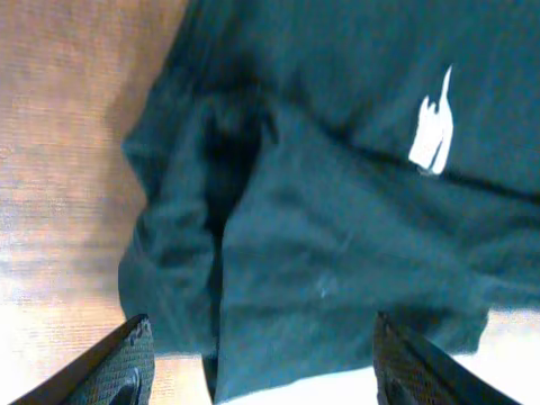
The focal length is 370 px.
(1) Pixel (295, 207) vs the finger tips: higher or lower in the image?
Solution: higher
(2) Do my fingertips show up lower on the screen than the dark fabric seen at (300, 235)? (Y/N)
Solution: Y
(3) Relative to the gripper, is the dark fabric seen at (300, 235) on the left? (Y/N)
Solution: N
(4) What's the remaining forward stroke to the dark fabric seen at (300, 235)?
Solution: about 7.8 centimetres
